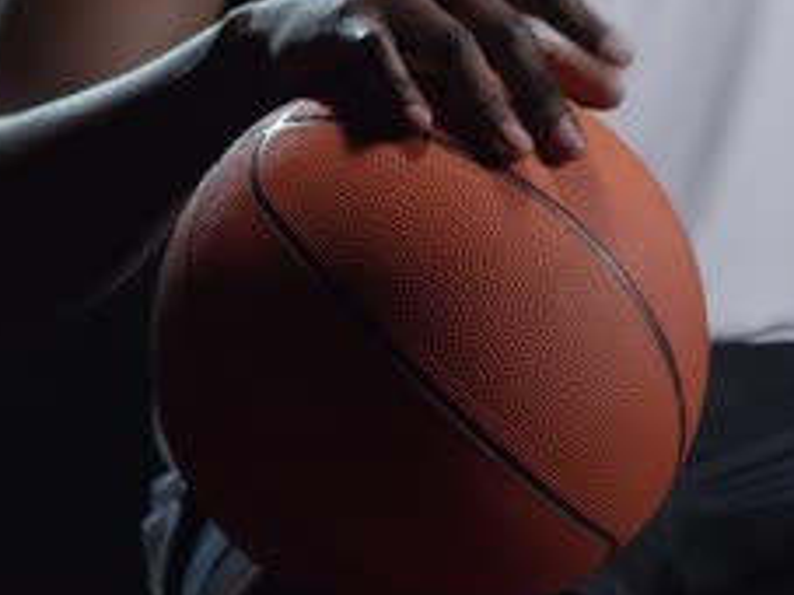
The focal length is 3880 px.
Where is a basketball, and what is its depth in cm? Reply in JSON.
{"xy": [428, 362], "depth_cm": 167.5}
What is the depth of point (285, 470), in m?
1.698
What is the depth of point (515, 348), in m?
1.689
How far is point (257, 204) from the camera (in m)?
1.715
